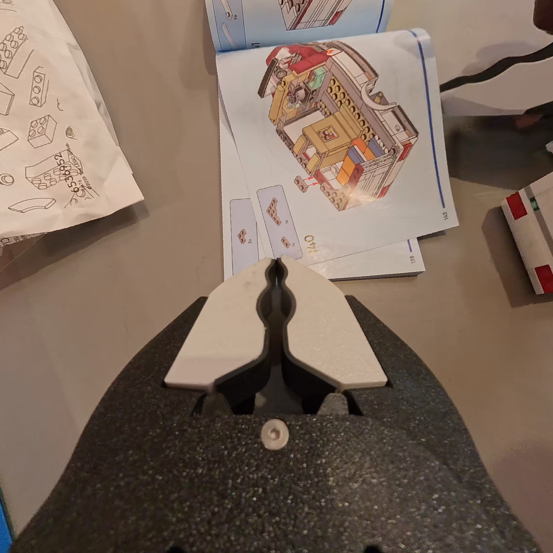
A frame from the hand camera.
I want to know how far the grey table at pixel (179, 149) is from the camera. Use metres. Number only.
0.17
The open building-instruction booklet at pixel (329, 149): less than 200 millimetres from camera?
yes
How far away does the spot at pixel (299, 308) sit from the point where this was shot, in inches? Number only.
4
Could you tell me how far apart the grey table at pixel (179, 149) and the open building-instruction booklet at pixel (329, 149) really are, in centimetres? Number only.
11
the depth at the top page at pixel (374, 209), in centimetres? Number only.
16
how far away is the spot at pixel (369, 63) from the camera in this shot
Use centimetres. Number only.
15
